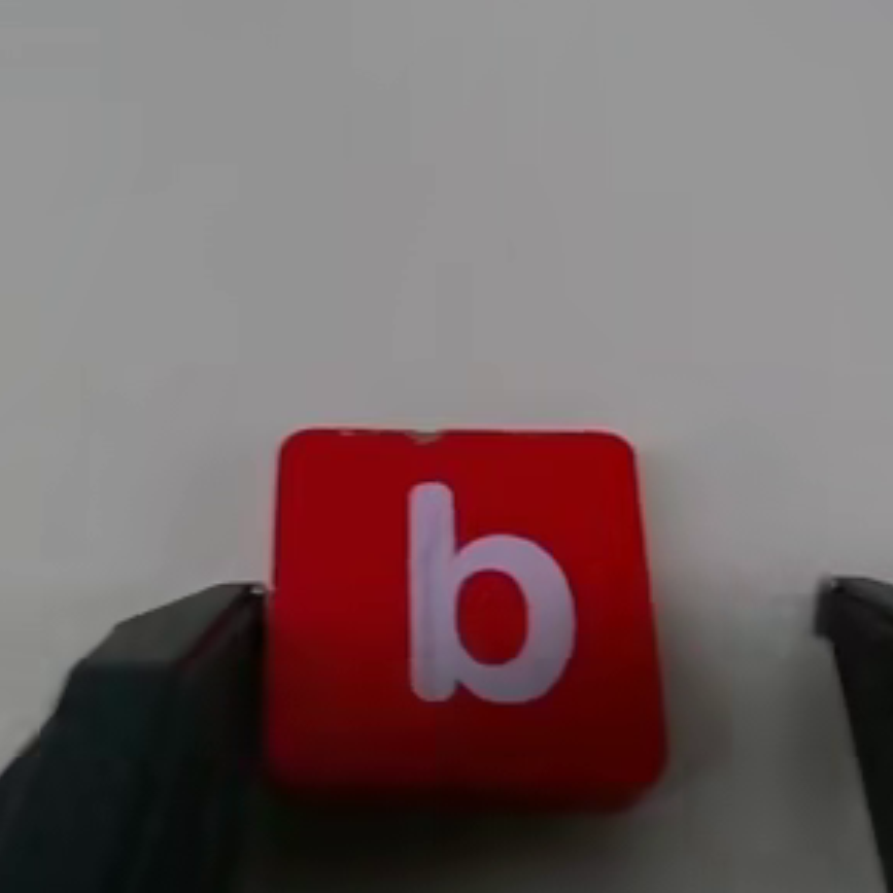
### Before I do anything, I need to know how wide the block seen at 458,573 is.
About 3.0 centimetres.

